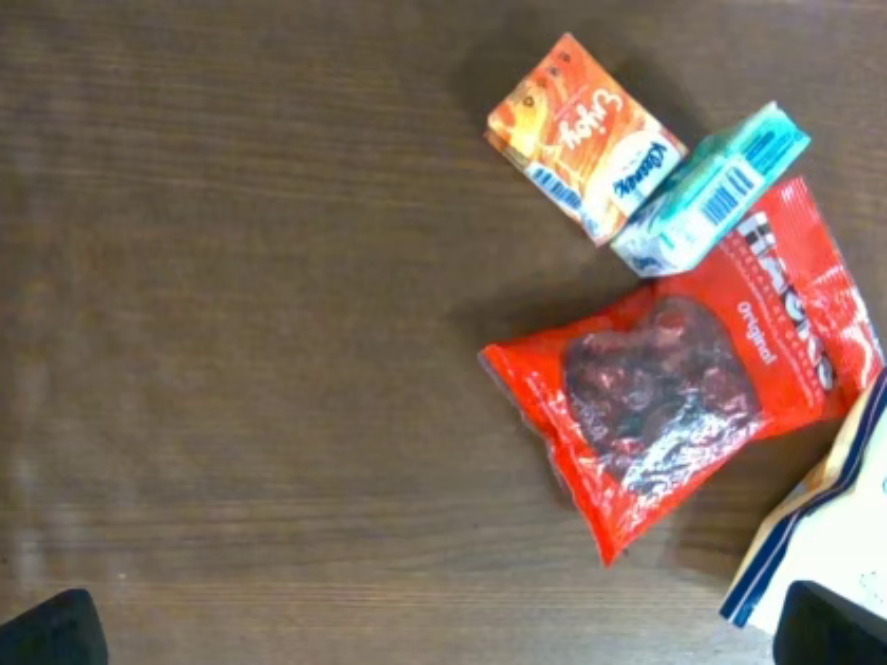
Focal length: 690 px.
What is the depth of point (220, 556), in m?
0.316
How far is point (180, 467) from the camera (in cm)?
31.3
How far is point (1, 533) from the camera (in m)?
0.306
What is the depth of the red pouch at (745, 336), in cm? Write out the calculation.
Physical size ≈ 15.6 cm
Edge pixels: (552, 453), (850, 274)
Apparent size = √((850 − 552)² + (453 − 274)²) = 348 px
Depth = focal length × physical size ÷ apparent size = 690 × 15.6 ÷ 348 = 30.9 cm
